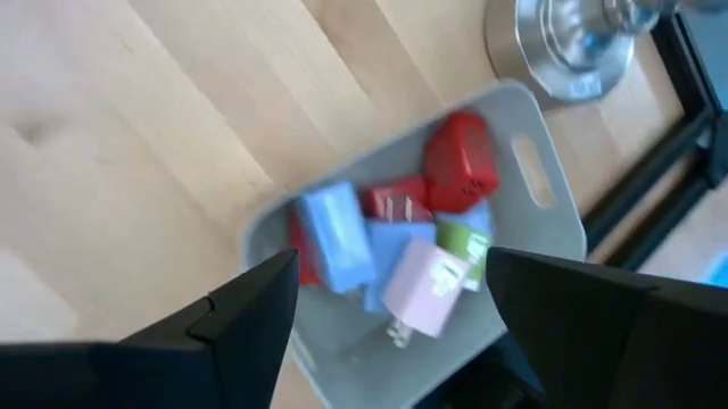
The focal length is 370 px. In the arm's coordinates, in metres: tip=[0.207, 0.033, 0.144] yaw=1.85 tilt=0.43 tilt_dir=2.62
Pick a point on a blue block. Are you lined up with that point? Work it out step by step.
Blue block: at (327, 206)
Going straight down, the gripper lands at: (325, 224)
Gap right in the picture ≈ 0.001 m
Gap up in the picture ≈ 0.009 m
Picture right, in the arm's axes = (cos(yaw), sin(yaw)) = (cos(1.85), sin(1.85)) = (-0.276, 0.961)
Picture up, in the arm's axes = (-sin(yaw), cos(yaw)) = (-0.961, -0.276)
Move = gap right · picture right + gap up · picture up = 0.001 · (-0.276, 0.961) + 0.009 · (-0.961, -0.276) = (-0.009, -0.002) m
Goal = tip + move = (0.207, 0.033) + (-0.009, -0.002) = (0.198, 0.031) m
Length of the move = √((-0.009)² + (-0.002)²) = 0.009 m
Lined up (within 0.02 m)? 0.009 < 0.02, so yes
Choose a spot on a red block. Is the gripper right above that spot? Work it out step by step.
Red block: at (461, 174)
Going straight down, the gripper lands at: (325, 224)
Gap right in the picture ≈ 0.089 m
Gap up in the picture ≈ 0.028 m
Picture right, in the arm's axes = (cos(yaw), sin(yaw)) = (cos(1.85), sin(1.85)) = (-0.276, 0.961)
Picture up, in the arm's axes = (-sin(yaw), cos(yaw)) = (-0.961, -0.276)
Move = gap right · picture right + gap up · picture up = 0.089 · (-0.276, 0.961) + 0.028 · (-0.961, -0.276) = (-0.051, 0.078) m
Goal = tip + move = (0.207, 0.033) + (-0.051, 0.078) = (0.156, 0.111) m
Length of the move = √((-0.051)² + 0.078²) = 0.093 m
Lined up (within 0.02 m)? 0.093 ≥ 0.02, so no
